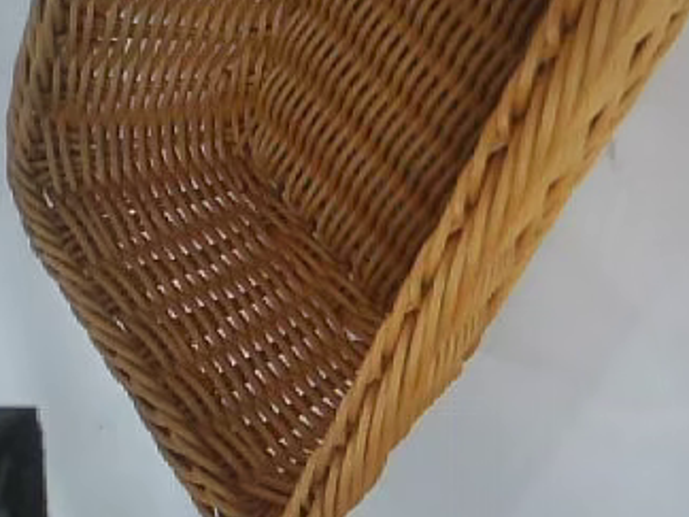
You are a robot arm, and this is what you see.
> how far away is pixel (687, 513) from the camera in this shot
0.297 m.
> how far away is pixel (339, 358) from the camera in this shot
0.364 m.
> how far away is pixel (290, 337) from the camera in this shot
0.367 m.
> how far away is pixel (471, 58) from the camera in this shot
0.325 m.
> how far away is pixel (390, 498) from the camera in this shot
0.387 m.
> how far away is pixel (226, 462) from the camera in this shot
0.322 m.
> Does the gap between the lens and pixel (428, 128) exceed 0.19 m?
Yes.
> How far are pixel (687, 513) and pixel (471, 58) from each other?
0.145 m.
